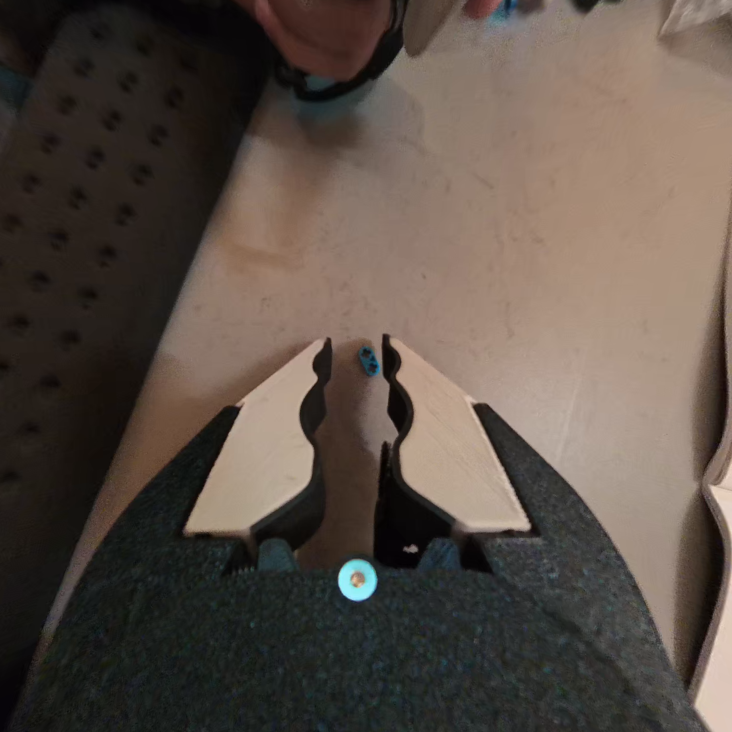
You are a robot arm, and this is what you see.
deeper of the surface at column 547, row 465 and the bench at column 497, row 237 ... the bench at column 497, row 237
the blue link at column 369, row 357 z-depth ... 0.164 m
depth reading for the surface at column 623, row 451 ... 0.165 m
depth diff the surface at column 683, row 81 - the surface at column 290, row 513 ... 0.125 m
Euclidean the bench at column 497, row 237–the blue link at column 369, row 357 ... 0.097 m
straight-line distance the surface at column 623, row 451 to the surface at column 597, row 435 ... 0.015 m
the surface at column 597, row 435 depth (from camera) ... 0.166 m
